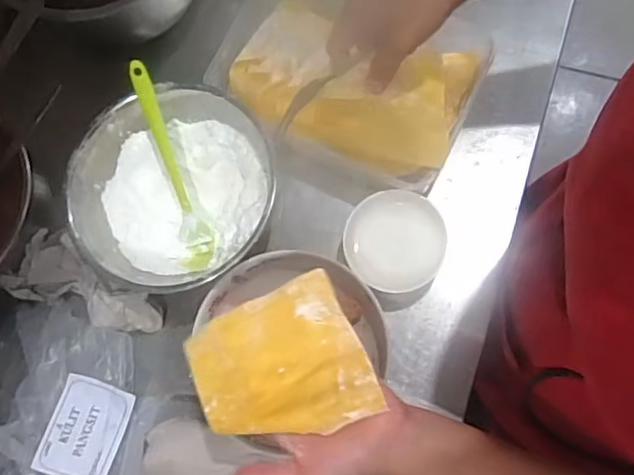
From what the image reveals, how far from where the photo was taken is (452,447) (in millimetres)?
398

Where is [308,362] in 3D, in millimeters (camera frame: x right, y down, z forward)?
(-6, 88, 417)

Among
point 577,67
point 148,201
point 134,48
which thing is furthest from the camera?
point 577,67

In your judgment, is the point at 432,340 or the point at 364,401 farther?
the point at 432,340

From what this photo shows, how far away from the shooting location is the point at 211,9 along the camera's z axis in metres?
0.67

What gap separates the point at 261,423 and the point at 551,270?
0.23 meters

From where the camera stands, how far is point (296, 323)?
1.413 ft

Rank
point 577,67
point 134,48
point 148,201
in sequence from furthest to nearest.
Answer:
point 577,67, point 134,48, point 148,201

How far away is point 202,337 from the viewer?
0.44 metres

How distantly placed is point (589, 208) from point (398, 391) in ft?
1.04

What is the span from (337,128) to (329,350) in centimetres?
20.4

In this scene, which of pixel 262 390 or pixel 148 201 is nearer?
pixel 262 390

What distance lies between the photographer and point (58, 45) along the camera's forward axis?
63.7 centimetres

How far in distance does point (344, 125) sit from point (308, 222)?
0.369ft

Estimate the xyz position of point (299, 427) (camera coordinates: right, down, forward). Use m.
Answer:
(-0.012, 0.127, 0.396)

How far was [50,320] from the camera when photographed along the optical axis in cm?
57.4

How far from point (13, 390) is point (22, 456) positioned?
0.209 ft

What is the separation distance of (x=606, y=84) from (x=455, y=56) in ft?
3.19

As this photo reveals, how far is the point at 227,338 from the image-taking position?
44.1cm

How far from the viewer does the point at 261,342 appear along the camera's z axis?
0.43 meters

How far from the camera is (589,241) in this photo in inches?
10.45

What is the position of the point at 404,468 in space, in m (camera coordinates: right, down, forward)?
(0.058, 0.153, 0.392)

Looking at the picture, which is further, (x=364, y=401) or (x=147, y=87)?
(x=147, y=87)
